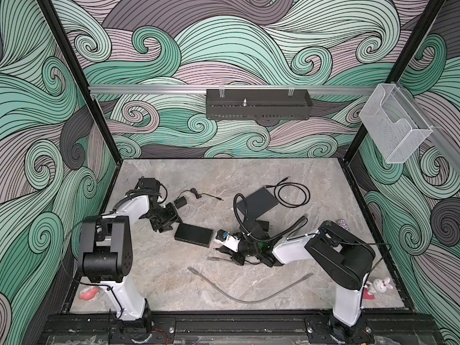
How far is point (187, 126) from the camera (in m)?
1.149
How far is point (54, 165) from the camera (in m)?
0.816
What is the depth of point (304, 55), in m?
0.905
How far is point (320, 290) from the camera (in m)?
0.835
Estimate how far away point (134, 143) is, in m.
1.227
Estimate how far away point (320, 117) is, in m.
1.114
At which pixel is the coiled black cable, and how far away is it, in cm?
(277, 187), 113.2 cm
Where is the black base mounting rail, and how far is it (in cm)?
(54, 325), 76.7 cm
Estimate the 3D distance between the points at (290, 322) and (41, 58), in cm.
115.4
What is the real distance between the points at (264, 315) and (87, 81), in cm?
109.3
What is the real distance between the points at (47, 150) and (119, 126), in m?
0.406
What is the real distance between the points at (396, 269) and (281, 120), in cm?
76.4
